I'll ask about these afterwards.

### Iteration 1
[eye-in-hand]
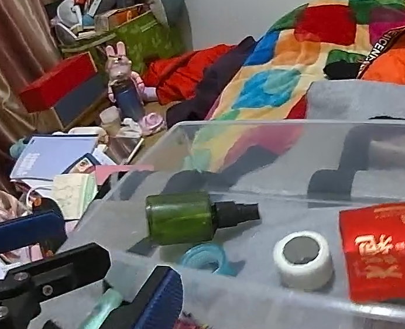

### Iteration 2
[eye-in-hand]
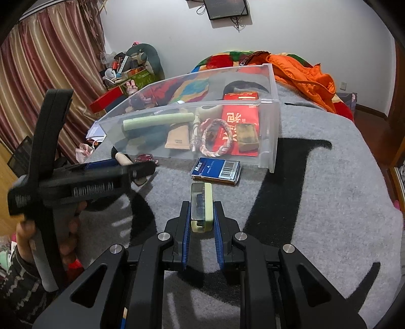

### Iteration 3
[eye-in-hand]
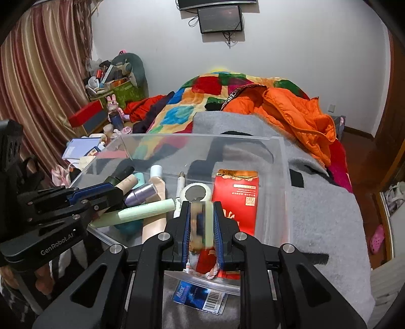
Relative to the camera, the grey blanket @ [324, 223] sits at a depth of 142 mm.
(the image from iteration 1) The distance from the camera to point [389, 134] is 243 mm.
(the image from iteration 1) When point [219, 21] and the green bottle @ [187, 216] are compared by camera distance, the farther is point [219, 21].
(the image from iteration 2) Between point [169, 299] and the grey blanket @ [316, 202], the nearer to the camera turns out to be point [169, 299].
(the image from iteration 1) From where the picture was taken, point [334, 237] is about 261 mm away.
